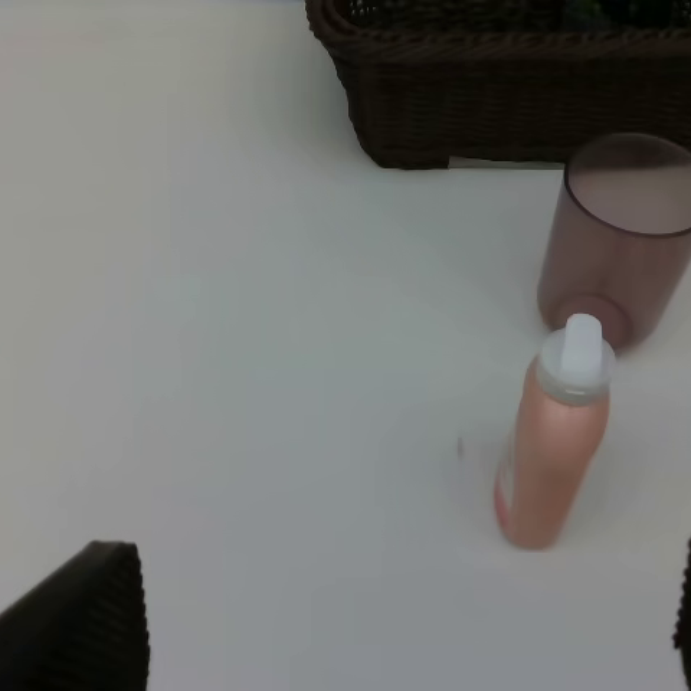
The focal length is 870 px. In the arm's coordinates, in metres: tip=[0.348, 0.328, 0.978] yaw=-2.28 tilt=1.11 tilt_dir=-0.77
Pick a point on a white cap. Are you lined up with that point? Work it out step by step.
White cap: at (579, 360)
Where the gripper would land if lowered straight down: below the picture
Gap right in the picture ≈ 0.082 m
Gap up in the picture ≈ 0.147 m
Picture right, in the arm's axes = (cos(yaw), sin(yaw)) = (cos(-2.28), sin(-2.28)) = (-0.651, -0.759)
Picture up, in the arm's axes = (-sin(yaw), cos(yaw)) = (0.759, -0.651)
Move = gap right × picture right + gap up × picture up = 0.082 × (-0.651, -0.759) + 0.147 × (0.759, -0.651) = (0.058, -0.158) m
New position = tip + move = (0.348, 0.328) + (0.058, -0.158) = (0.406, 0.170) m
Length of the move = √(0.058² + (-0.158)²) = 0.168 m
Lined up (within 0.02 m)? 0.168 ≥ 0.02, so no
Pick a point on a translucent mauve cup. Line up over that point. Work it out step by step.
Translucent mauve cup: at (626, 244)
Where the gripper would land if lowered straight down: below the picture
Gap right in the picture ≈ 0.118 m
Gap up in the picture ≈ 0.226 m
Picture right, in the arm's axes = (cos(yaw), sin(yaw)) = (cos(-2.28), sin(-2.28)) = (-0.651, -0.759)
Picture up, in the arm's axes = (-sin(yaw), cos(yaw)) = (0.759, -0.651)
Move = gap right × picture right + gap up × picture up = 0.118 × (-0.651, -0.759) + 0.226 × (0.759, -0.651) = (0.095, -0.237) m
New position = tip + move = (0.348, 0.328) + (0.095, -0.237) = (0.443, 0.091) m
Length of the move = √(0.095² + (-0.237)²) = 0.255 m
Lined up already (within 0.02 m)? 0.255 ≥ 0.02, so no
